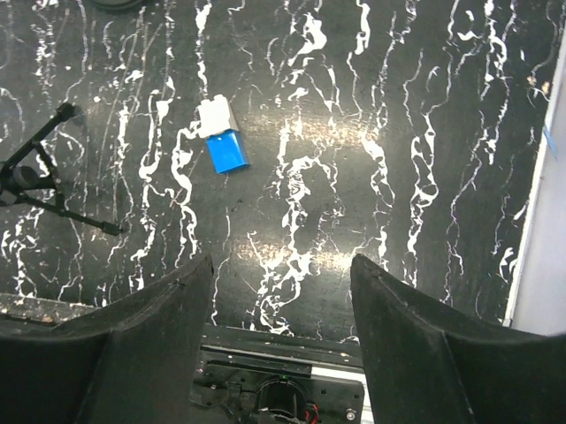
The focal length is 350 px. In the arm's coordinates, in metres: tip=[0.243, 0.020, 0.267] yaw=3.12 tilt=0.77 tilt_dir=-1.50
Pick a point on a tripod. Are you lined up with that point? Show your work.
Tripod: pixel (19, 178)
Spot straight below the gripper: (300, 210)
Offset right in the image ≈ -0.269 m
Offset up in the image ≈ 0.035 m
Image right, in the arm's axes = (cos(yaw), sin(yaw)) = (cos(3.12), sin(3.12)) = (-1.000, 0.022)
Image up, in the arm's axes = (-sin(yaw), cos(yaw)) = (-0.022, -1.000)
Move = offset right · image right + offset up · image up = -0.269 · (-1.000, 0.022) + 0.035 · (-0.022, -1.000) = (0.268, -0.041) m
New position = tip + move = (0.243, 0.020) + (0.268, -0.041) = (0.511, -0.021) m
Length of the move = √(0.268² + (-0.041)²) = 0.271 m
Lined up (within 0.02 m)? 0.271 ≥ 0.02, so no
